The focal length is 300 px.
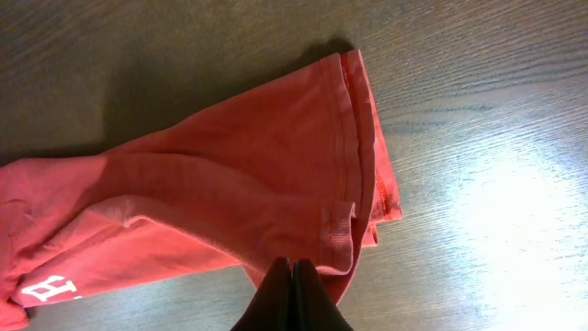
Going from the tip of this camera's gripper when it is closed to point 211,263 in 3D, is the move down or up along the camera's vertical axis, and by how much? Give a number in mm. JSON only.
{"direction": "down", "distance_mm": 64}

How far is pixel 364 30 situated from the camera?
21.6 cm

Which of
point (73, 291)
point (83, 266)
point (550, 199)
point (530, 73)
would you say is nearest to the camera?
point (530, 73)

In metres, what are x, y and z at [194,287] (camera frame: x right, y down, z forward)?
(-0.108, 0.136, 0.329)

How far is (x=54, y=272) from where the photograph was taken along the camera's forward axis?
31.9 centimetres

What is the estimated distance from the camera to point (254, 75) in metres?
0.238

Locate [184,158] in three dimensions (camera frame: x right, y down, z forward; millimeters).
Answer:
(-92, -5, 254)

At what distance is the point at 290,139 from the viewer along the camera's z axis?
23.5cm

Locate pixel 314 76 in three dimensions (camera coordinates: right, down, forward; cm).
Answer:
(1.7, -6.6, 22.3)

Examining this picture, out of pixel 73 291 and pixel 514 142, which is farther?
pixel 73 291

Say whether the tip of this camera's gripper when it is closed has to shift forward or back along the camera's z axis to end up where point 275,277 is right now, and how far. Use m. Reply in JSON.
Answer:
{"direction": "back", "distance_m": 0.017}

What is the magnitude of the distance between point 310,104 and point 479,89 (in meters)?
0.126

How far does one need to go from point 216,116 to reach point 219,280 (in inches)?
7.18

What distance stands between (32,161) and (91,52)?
12.6 cm

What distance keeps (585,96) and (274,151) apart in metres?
0.230

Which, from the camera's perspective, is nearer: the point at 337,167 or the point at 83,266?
the point at 337,167

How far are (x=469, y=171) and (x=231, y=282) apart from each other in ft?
0.835

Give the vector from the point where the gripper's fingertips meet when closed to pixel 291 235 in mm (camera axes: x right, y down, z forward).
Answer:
(0, 22, 142)

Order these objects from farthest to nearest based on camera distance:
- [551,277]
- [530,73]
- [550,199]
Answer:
[551,277] → [550,199] → [530,73]

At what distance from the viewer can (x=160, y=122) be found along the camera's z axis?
26.4 centimetres

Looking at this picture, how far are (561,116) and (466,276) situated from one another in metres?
0.157

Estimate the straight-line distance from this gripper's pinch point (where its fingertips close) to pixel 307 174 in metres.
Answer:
0.146

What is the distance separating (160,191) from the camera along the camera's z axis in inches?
10.35

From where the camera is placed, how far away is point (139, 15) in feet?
0.765

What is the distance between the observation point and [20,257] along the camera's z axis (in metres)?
0.307

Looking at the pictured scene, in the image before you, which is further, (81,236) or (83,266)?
(83,266)

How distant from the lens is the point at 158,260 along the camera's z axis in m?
0.303
